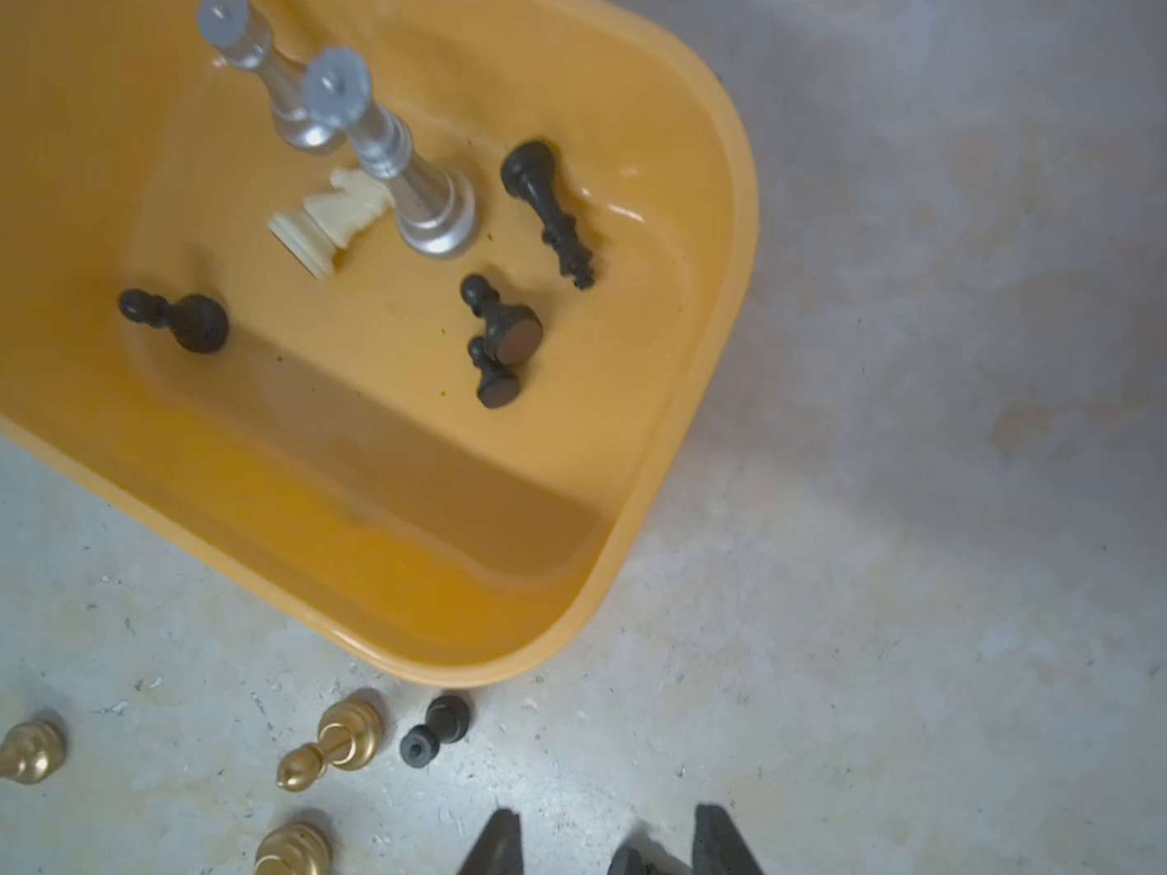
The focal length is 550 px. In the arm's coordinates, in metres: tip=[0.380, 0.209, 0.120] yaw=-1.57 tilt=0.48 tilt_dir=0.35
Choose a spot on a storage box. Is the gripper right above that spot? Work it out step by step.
Storage box: at (357, 527)
Where the gripper would land: (665, 642)
Gap right in the image ≈ -0.112 m
Gap up in the image ≈ 0.038 m
Image right, in the arm's axes = (cos(yaw), sin(yaw)) = (cos(-1.57), sin(-1.57)) = (0.001, -1.000)
Image up, in the arm's axes = (-sin(yaw), cos(yaw)) = (1.000, 0.001)
Move = gap right * image right + gap up * image up = -0.112 * (0.001, -1.000) + 0.038 * (1.000, 0.001) = (0.038, 0.112) m
New position = tip + move = (0.380, 0.209) + (0.038, 0.112) = (0.418, 0.321) m
Distance to move = sqrt(0.038^2 + 0.112^2) = 0.118 m
Lined up (within 0.02 m)? 0.118 >= 0.02, so no
